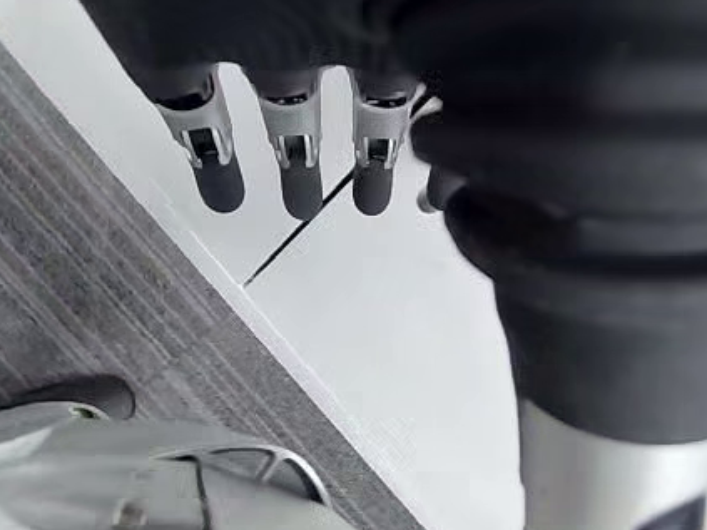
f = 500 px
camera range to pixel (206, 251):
56.6 cm.
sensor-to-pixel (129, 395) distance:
56.3 cm.
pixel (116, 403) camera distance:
55.6 cm.
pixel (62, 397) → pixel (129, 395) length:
6.2 cm.
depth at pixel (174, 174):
50.4 cm.
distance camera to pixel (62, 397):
53.8 cm.
